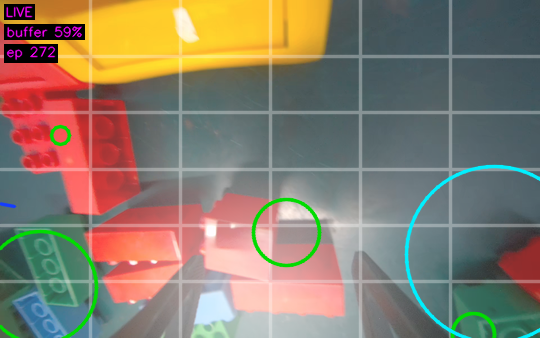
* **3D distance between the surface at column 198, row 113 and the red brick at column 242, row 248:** 8 cm
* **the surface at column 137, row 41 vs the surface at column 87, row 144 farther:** the surface at column 87, row 144
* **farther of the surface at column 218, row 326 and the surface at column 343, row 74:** the surface at column 218, row 326
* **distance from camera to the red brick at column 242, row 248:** 10 cm
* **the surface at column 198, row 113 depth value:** 12 cm
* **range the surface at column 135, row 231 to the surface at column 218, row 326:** 8 cm
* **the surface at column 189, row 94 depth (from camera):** 12 cm
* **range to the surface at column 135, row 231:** 11 cm
